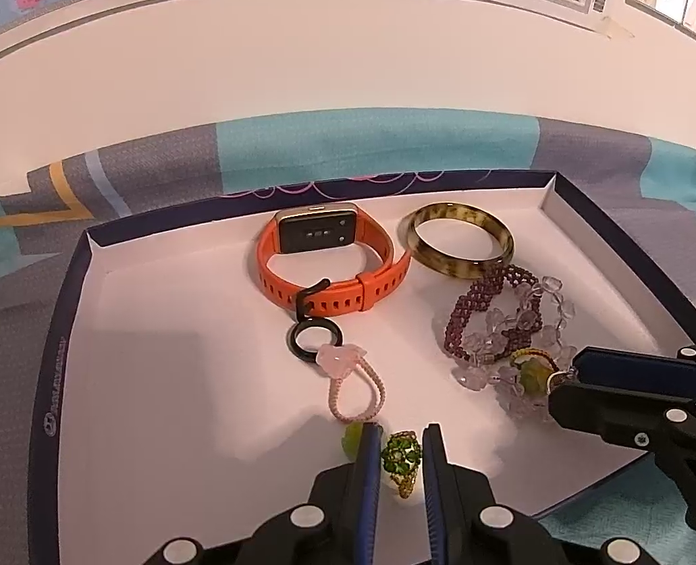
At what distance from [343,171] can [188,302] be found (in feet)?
0.487

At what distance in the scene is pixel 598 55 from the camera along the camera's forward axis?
28.5 cm

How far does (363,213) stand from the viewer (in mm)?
212

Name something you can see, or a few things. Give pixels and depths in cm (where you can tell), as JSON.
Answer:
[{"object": "black ring", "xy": [292, 340]}, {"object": "shallow white-floored box lid", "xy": [591, 221], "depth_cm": 22.8}, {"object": "small green beaded ring", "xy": [400, 452]}, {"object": "orange smartwatch", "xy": [328, 262], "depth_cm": 21.1}, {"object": "mottled bangle", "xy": [458, 241]}]

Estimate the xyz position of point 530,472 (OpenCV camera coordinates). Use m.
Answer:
(0.067, 0.070, 0.131)

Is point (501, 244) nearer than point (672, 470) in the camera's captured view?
No

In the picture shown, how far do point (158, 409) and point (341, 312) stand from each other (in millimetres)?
88

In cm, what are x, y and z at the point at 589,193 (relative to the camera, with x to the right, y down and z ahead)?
(20.7, -8.4, 31.3)

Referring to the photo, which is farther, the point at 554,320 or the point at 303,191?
the point at 303,191

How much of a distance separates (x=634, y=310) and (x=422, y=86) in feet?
0.698

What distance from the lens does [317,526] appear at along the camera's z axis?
2.79 inches

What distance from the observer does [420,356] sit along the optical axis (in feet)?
0.557

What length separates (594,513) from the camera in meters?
0.117

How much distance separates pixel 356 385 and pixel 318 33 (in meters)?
0.223

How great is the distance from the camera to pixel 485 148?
0.304 meters

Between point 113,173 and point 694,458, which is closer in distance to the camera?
point 694,458

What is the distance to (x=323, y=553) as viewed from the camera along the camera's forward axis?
67mm

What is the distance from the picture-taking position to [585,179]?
347 millimetres
